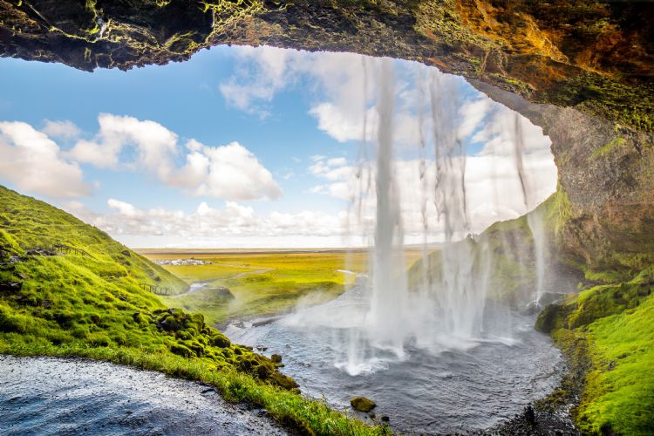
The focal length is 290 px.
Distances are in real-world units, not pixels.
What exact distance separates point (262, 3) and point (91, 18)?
9905 mm

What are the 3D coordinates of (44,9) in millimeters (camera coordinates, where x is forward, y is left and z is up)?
(16188, 15835, 11723)

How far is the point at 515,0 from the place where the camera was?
43.9 ft

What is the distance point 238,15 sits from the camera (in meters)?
19.3

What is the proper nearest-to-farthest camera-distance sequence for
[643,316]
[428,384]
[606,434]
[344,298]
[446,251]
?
[606,434] → [428,384] → [643,316] → [446,251] → [344,298]

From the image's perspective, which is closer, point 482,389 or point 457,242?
point 482,389

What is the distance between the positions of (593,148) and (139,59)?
161 feet

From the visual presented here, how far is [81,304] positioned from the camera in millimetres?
24375

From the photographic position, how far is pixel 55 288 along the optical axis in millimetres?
25375

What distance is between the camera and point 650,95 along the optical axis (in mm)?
16062

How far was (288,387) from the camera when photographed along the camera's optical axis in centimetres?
2016

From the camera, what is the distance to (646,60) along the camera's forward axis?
1354 centimetres

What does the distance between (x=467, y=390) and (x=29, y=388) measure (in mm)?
24359

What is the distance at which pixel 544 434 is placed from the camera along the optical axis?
14406 mm

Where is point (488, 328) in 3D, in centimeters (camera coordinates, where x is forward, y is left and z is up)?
(3606, -2023, -1379)

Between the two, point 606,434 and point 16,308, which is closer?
point 606,434

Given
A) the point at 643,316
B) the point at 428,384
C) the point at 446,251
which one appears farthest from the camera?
the point at 446,251

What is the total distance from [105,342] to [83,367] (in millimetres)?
5468

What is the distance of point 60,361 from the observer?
54.9ft

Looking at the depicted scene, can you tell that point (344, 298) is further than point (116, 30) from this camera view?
Yes

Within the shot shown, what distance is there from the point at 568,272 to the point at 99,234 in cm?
8835

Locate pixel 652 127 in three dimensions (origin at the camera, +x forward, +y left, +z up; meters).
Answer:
(19.64, -22.18, 6.15)

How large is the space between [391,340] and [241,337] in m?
18.7
